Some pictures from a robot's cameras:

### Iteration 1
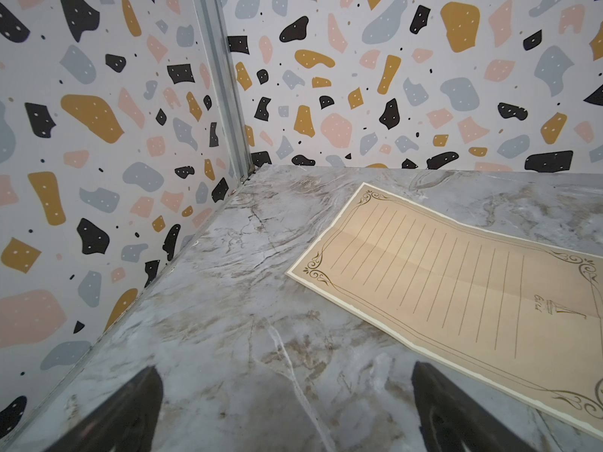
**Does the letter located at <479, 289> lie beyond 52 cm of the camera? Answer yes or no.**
no

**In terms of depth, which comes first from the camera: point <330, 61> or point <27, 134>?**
point <27, 134>


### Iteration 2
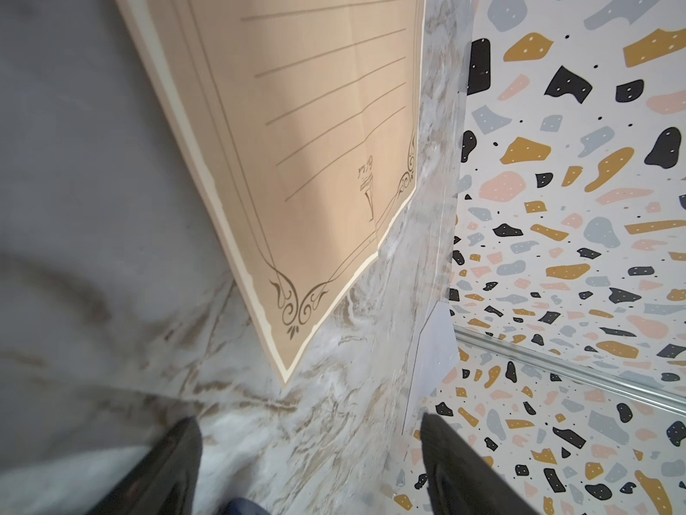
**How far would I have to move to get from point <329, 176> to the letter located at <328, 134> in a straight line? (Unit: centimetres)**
1.7

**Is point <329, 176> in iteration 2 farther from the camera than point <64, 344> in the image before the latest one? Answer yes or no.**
no

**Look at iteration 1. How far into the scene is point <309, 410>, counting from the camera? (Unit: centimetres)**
17.6

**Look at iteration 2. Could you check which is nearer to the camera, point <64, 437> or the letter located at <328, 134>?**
point <64, 437>

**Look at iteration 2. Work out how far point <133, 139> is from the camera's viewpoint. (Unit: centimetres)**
6.0

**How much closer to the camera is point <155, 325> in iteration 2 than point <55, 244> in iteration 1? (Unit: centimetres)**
17.4

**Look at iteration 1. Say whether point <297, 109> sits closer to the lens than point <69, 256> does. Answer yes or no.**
no

